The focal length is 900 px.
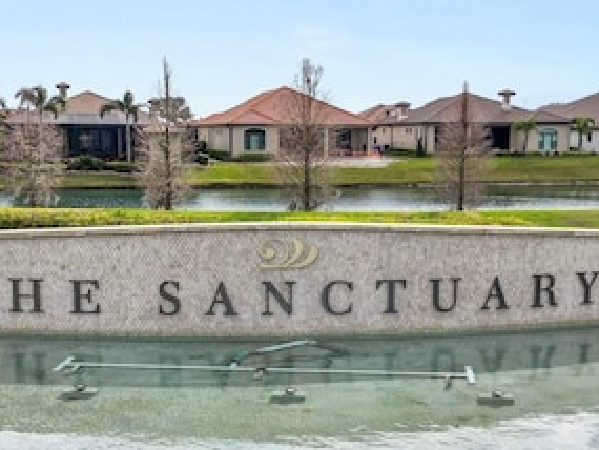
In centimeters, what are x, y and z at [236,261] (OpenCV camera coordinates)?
(-94, 56, 1340)

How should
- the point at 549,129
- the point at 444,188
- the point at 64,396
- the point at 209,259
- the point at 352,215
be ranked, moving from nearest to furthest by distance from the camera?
1. the point at 64,396
2. the point at 209,259
3. the point at 352,215
4. the point at 444,188
5. the point at 549,129

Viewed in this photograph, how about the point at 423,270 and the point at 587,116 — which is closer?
the point at 423,270

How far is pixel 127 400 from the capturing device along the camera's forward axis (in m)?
9.96

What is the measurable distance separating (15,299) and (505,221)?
8428mm

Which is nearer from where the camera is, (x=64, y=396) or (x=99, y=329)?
(x=64, y=396)

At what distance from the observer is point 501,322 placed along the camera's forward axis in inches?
548

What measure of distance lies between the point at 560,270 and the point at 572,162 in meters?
50.1

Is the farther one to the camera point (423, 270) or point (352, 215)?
point (352, 215)

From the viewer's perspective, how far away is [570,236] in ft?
46.1

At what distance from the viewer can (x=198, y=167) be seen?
50.4 meters

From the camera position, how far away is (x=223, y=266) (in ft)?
44.0

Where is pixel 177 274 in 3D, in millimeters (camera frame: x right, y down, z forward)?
(-1821, 744, 13383)

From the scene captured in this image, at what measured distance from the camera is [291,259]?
13438 millimetres

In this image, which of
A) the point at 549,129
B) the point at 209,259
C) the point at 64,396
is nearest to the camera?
the point at 64,396

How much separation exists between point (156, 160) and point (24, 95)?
39.5 metres

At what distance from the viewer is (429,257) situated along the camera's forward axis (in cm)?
1370

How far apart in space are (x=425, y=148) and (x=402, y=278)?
56527 mm

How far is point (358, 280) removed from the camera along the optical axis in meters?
13.6

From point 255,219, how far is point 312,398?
5578mm

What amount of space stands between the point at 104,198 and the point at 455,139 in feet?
60.5

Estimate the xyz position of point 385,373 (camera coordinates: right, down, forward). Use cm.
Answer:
(109, 188, 1131)

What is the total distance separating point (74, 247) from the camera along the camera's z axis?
13391 mm
